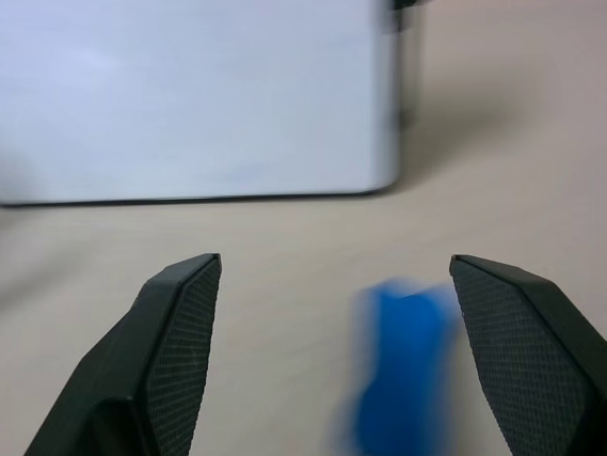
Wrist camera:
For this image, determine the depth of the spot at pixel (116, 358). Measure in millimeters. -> 62 mm
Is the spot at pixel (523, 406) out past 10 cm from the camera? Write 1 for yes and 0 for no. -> 0
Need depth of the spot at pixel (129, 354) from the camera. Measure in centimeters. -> 6.2 cm
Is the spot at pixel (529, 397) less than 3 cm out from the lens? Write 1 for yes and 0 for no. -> 0
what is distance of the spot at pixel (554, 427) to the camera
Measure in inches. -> 2.6 in
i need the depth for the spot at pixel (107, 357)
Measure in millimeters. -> 63 mm
